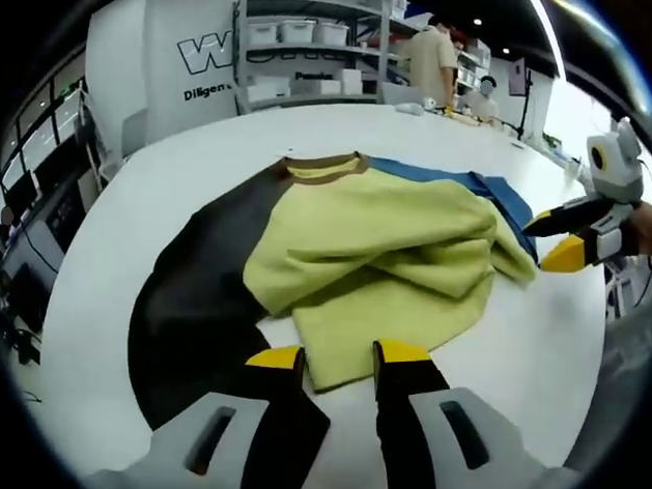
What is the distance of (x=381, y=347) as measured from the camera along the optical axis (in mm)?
104

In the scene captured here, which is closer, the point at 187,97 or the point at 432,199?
the point at 432,199

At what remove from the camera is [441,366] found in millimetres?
114

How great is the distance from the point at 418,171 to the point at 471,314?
25.3 cm

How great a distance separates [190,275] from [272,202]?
0.12 metres

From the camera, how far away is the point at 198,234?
18.3 cm

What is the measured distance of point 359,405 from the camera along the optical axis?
10.0 centimetres

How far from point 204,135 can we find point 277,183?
50.3 centimetres

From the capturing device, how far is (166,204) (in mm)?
255

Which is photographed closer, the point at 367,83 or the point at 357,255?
the point at 357,255

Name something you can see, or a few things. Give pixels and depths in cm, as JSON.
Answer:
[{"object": "white table", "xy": [201, 168], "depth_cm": 34.0}]

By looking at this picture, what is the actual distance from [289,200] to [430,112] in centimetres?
127.1

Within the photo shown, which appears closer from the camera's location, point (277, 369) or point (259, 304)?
point (277, 369)

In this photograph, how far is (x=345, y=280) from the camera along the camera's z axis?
16.3 cm

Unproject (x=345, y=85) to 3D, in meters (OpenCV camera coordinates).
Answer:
(0.201, -1.689, 1.888)

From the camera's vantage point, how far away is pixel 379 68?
1.79 m

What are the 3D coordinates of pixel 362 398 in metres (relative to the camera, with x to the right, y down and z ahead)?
(0.021, 0.089, 0.104)

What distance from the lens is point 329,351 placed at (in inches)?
4.77
